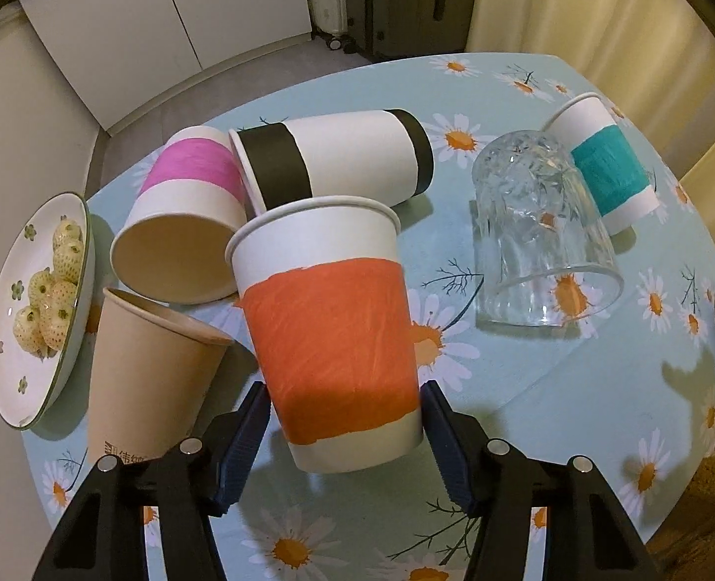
> Please compute the straight-line distance between the black-banded cup seen at (335, 158) and the orange-banded paper cup seen at (333, 320). [cm] Reply in plain English.
Looks like 7.2 cm.
> Please compute the straight-line distance between the point at (326, 113) and the point at (428, 169). [cm] Reply in plain English.
Looks like 12.3 cm.
> Please compute the straight-line distance between the pink-banded cup seen at (188, 213) and the brown cup seen at (147, 376). [cm] Reply in plain English.
Looks like 6.6 cm.
> Please compute the straight-line distance between the point at (118, 413) and the point at (141, 479). [cm] Reply in plain English.
Looks like 4.8 cm.
> Please compute the straight-line distance between the point at (207, 202) and the point at (545, 297). [cm] Reply in plain English.
Looks like 18.5 cm.
